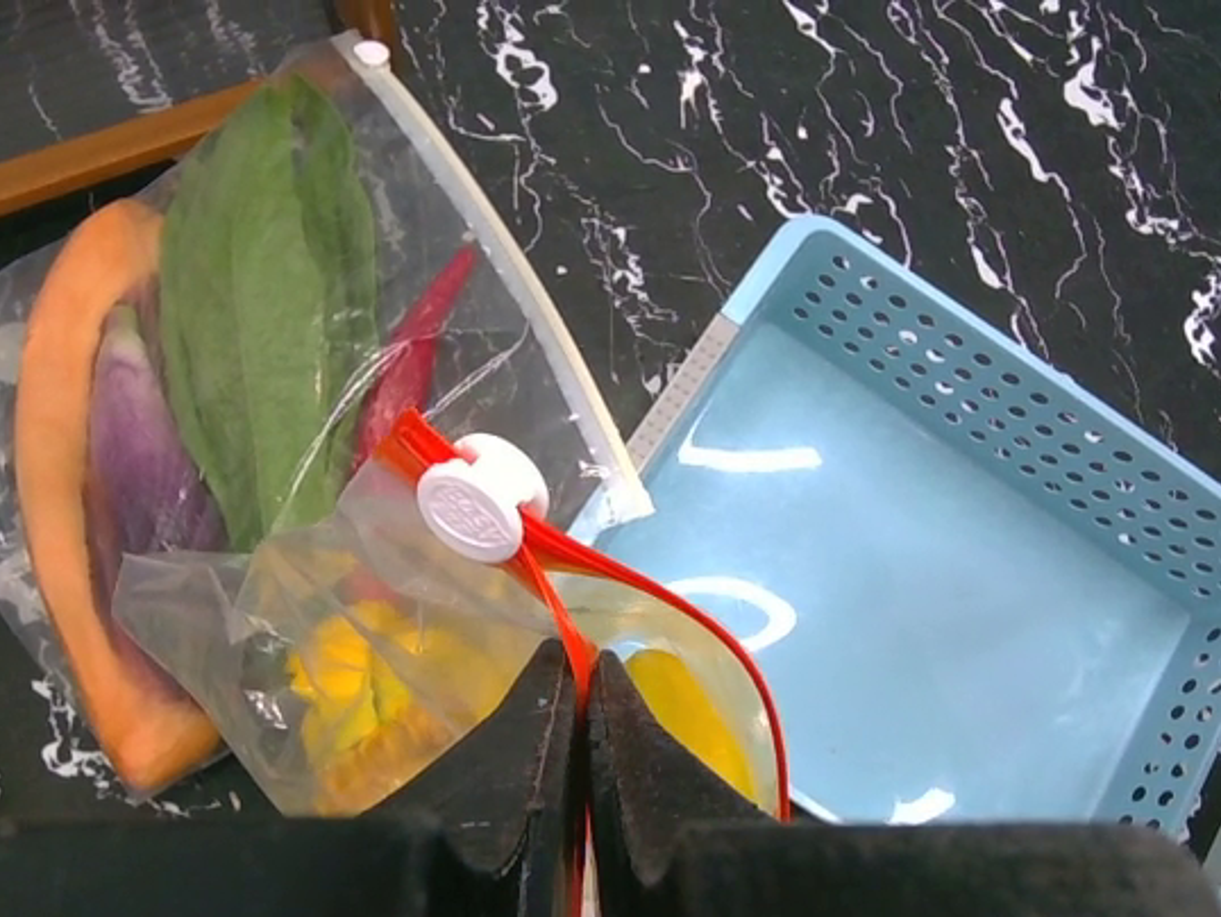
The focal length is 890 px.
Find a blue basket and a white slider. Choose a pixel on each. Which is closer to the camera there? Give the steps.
Blue basket: pixel (1004, 611), depth ≈ 43.4 cm
White slider: pixel (475, 498), depth ≈ 11.3 cm
Comparison: 11.3 < 43.4
Answer: white slider
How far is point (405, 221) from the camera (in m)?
0.376
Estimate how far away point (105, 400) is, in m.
0.354
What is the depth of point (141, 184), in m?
0.421
